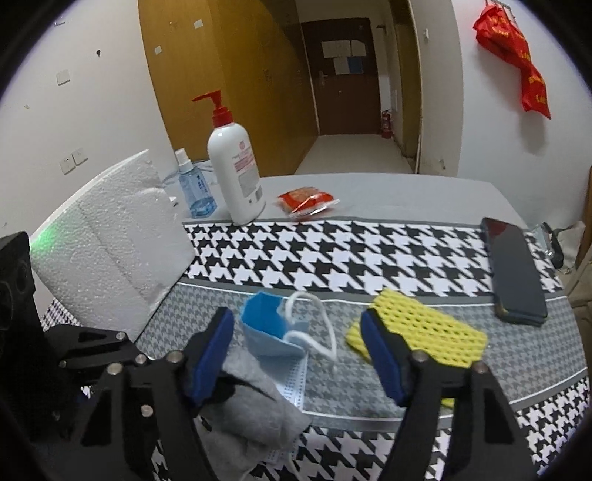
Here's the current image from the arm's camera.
[request] Estimate the distance between the camera and pixel [255, 128]. Answer in m.
[reply] Approximately 1.44 m
[request] how far away is pixel [370, 99] from the camera in this shot
Answer in m.
[reply] Approximately 2.82 m
[request] Camera-to-pixel [318, 85] range (m)?
[reply] Approximately 2.85 m
[request] What depth does the camera see pixel [393, 232] at (m)?
[reply] Approximately 0.27 m
[request] Which lies at a shorter distance from the camera: pixel [395, 68] or pixel [426, 337]?
[reply] Pixel [426, 337]
[request] For this image, determine the depth of pixel [315, 356]. Answer in m.
[reply] Approximately 0.17 m
[request] Kindly provide the distance between pixel [393, 232] and pixel [426, 337]. Answer in m.
[reply] Approximately 0.15 m
